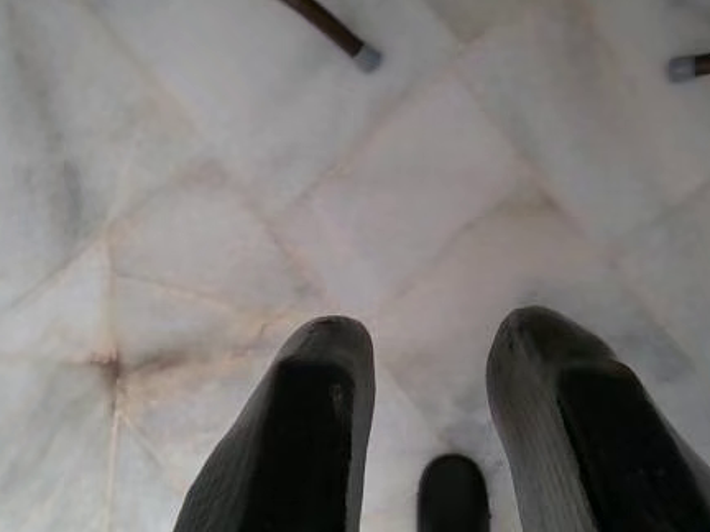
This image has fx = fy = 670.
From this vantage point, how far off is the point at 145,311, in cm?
69.2 cm or so.
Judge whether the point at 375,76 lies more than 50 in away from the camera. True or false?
false
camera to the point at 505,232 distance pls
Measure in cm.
The depth is 67.1 cm.
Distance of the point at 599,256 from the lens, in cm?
The point at 599,256 sits about 66.0 cm away.
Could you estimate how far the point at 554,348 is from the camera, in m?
Somewhere near 0.082 m.
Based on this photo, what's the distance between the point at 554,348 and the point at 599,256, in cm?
It's about 61.9 cm.
